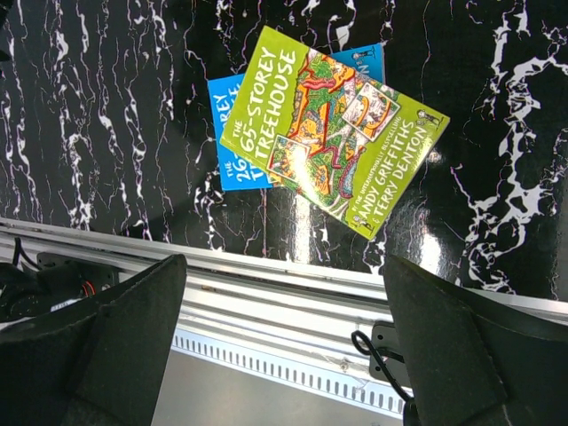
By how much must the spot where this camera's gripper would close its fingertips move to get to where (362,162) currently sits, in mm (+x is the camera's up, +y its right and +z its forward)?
(70, 72, 177)

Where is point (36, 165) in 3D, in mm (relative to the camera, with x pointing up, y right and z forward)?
(90, -438, 600)

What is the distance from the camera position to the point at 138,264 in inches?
21.30

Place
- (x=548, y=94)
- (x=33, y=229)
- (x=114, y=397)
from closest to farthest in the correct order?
1. (x=114, y=397)
2. (x=548, y=94)
3. (x=33, y=229)

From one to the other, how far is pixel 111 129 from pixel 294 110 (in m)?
0.317

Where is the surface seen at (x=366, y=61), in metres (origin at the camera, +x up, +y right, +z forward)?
(0.148, 0.076, 0.330)

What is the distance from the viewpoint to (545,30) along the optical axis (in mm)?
290

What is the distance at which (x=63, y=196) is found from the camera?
1.917 feet

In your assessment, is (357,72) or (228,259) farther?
(228,259)

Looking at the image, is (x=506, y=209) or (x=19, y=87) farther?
(x=19, y=87)

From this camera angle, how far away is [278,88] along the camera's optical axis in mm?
346

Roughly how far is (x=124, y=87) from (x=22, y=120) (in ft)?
0.827

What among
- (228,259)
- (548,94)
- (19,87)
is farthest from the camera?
(19,87)

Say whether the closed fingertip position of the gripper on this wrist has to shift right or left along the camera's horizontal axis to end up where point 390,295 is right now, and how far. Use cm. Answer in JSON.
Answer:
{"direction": "right", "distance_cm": 4.3}

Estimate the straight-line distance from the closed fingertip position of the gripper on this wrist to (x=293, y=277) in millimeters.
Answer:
288

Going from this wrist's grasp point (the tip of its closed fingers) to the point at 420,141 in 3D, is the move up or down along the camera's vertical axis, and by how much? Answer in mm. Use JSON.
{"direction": "up", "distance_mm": 85}

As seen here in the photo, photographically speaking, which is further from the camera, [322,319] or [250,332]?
[250,332]

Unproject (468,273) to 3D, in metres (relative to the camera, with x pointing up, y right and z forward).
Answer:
(-0.057, 0.182, 0.348)

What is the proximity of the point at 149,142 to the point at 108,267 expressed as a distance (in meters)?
0.221

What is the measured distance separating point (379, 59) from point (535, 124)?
0.150 meters

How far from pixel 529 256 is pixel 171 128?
438mm

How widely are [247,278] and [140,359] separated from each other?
36.0 cm

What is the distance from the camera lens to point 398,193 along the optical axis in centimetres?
31.7

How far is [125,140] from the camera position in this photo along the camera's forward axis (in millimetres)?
504

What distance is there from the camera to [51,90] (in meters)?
0.550

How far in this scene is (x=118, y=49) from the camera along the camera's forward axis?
48.0 centimetres

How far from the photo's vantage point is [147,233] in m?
0.519
